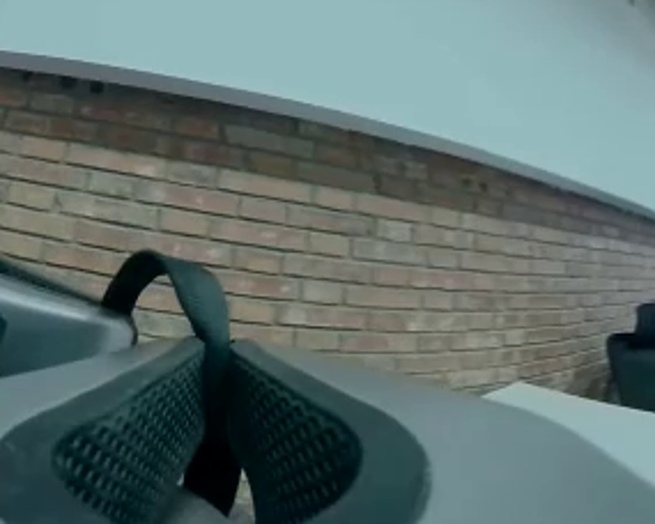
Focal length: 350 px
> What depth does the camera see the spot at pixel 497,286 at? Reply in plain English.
The estimated depth of the spot at pixel 497,286 from the camera is 114.8cm.
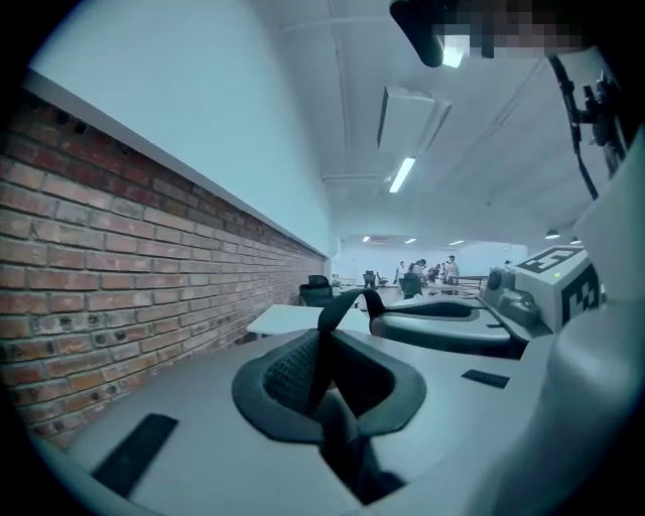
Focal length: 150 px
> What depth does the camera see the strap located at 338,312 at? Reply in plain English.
The estimated depth of the strap located at 338,312 from the camera is 10.5cm.
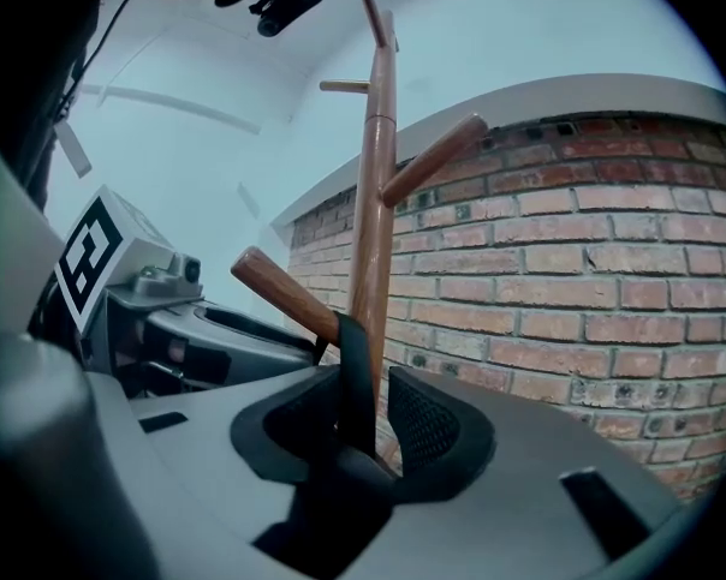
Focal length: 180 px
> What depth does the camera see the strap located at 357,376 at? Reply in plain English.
The estimated depth of the strap located at 357,376 from the camera is 9.7cm.
